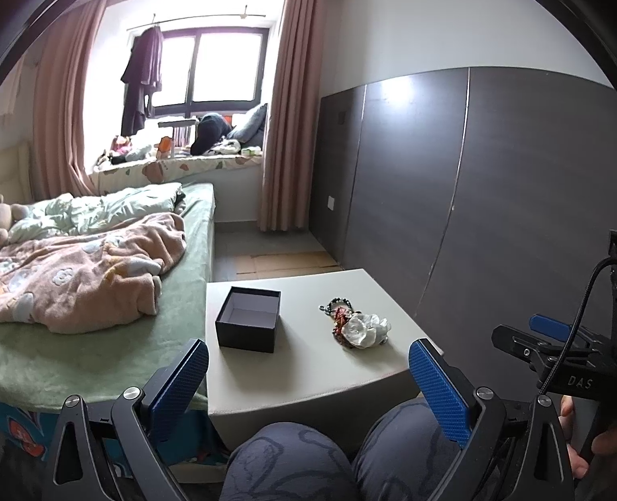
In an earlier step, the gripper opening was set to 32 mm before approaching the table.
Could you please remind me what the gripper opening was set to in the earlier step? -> 32 mm.
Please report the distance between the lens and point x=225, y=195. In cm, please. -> 190.1
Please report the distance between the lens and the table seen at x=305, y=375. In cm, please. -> 36.3
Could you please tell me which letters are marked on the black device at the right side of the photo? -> The letters DAS.
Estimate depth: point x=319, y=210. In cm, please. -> 196.3
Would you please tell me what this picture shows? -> A gripper faces a white table holding an open black box and a small pile of accessories, in a bedroom with a bed and a bright window.
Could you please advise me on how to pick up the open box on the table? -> Grip one of its side walls gently and keep it level so the thin sides do not bend.
